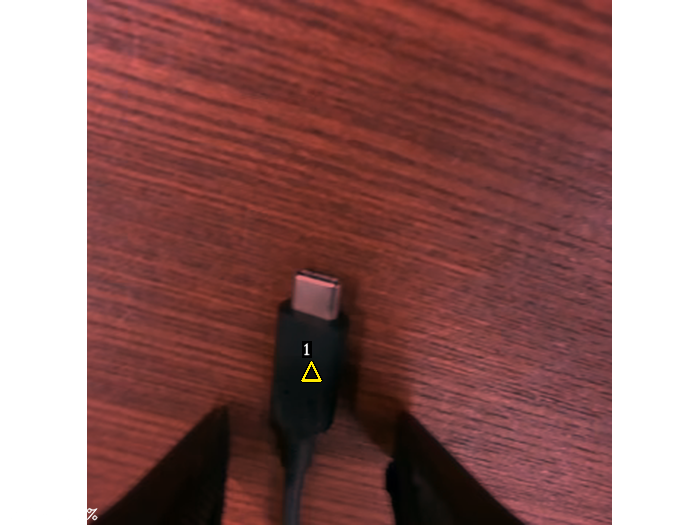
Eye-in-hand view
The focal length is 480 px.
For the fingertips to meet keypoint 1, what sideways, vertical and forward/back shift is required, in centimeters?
right by 0.0 / up by 2.0 / back by 0.5
